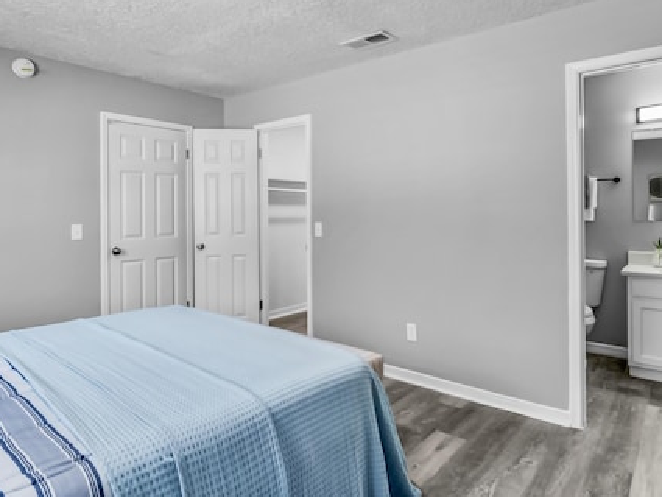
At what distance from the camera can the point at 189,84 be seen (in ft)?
12.4

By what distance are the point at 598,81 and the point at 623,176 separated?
2.72ft

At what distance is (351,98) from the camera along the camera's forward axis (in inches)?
138

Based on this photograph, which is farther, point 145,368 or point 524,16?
point 524,16

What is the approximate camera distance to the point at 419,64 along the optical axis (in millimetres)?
3146

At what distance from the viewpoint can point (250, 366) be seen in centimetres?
158

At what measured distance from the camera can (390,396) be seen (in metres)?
3.10

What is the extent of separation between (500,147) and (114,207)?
2884 mm

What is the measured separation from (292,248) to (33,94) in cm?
327

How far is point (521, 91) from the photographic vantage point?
2.79m

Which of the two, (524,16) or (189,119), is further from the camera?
(189,119)

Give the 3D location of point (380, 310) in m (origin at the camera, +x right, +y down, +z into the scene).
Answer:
(0.36, 0.46, 3.47)

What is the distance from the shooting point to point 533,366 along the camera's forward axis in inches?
113

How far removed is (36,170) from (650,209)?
4.77 meters

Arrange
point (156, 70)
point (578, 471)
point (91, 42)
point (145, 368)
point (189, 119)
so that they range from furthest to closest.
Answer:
point (189, 119), point (156, 70), point (91, 42), point (578, 471), point (145, 368)

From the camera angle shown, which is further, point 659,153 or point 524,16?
point 659,153

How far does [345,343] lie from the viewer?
3.68m

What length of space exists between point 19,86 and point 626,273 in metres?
4.57

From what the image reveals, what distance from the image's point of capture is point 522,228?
9.37 feet

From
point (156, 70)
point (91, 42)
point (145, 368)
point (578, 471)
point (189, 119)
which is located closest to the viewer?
point (145, 368)

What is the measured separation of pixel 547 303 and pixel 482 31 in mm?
1727

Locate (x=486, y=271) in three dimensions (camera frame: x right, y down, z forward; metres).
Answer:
(0.98, 0.14, 3.00)

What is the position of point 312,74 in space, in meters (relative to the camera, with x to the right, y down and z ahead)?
(-0.17, -1.46, 3.64)
